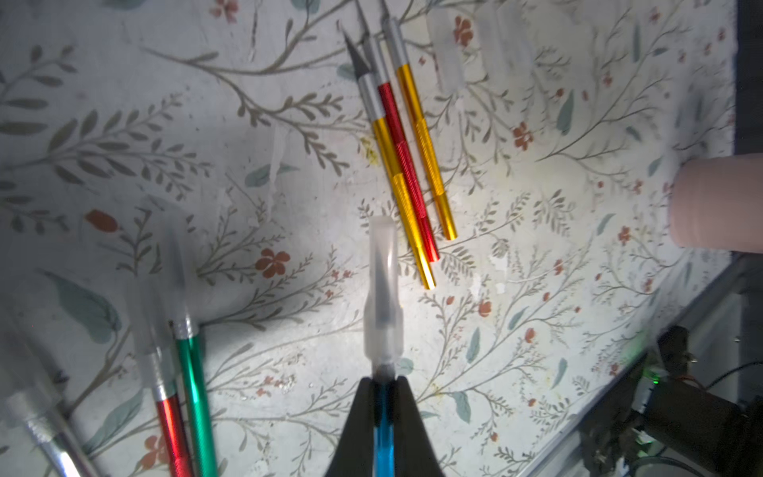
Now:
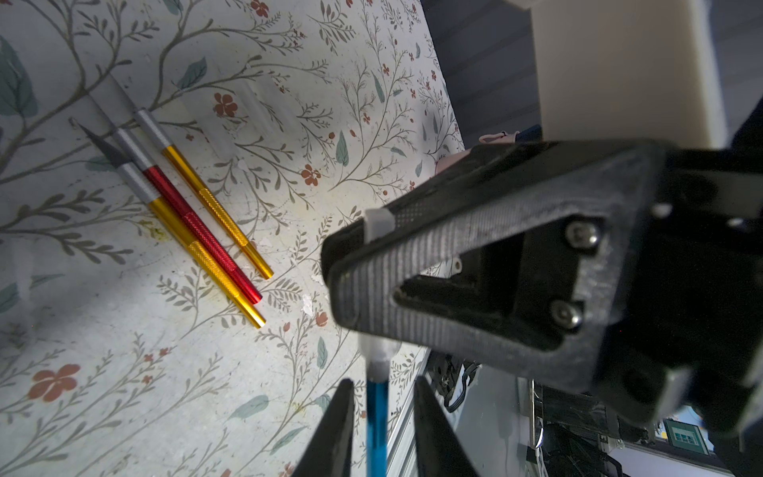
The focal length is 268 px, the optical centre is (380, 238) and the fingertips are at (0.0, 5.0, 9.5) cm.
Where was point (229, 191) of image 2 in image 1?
[440, 131]
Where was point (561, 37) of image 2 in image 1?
out of view
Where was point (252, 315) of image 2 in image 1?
[425, 272]
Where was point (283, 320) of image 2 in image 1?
[449, 291]
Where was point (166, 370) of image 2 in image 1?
[344, 292]
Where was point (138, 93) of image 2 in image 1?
[393, 3]
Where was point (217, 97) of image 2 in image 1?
[457, 20]
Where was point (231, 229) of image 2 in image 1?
[432, 173]
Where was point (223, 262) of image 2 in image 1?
[416, 205]
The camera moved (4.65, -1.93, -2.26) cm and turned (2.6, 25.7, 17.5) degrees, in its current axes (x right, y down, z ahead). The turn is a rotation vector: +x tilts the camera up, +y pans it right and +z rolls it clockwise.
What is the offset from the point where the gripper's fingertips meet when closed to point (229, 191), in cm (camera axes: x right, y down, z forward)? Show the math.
Match in image 1: (440, 131)
Lens distortion: small
With the camera's turn undone = (440, 131) rotated by (-2.6, -25.7, -17.5) degrees = (286, 148)
Disparity in x = 286 − 229 = 57 px
Pixels from centre = 286 − 380 = -94 px
Depth = (focal length × move right − pixels from centre × move ahead) ÷ disparity = (268 × 4.65 − (-94) × (-2.26)) ÷ 57 = (1246.2 − 212.44) ÷ 57 = 1033.76 ÷ 57 = 18.1 cm
Right of the camera ≈ -10.2 cm
Down from the camera ≈ -3.0 cm
From the fingertips = (right, down, depth) − fingertips = (-10.2, -3.0, 18.1) − (0.0, 5.0, 9.5) = (-10.2, -8.0, 8.6) cm
Between the fingers? no
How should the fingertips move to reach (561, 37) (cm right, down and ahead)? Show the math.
Match in image 1: out of view, so can't triangulate
Depth by eye ≈ 8.6 cm
Right of the camera ≈ 5.8 cm
Down from the camera ≈ -6.0 cm
From the fingertips = (right, down, depth) − fingertips = (5.8, -6.0, 8.6) − (0.0, 5.0, 9.5) = (5.8, -11.0, -0.9) cm
Between the fingers? no
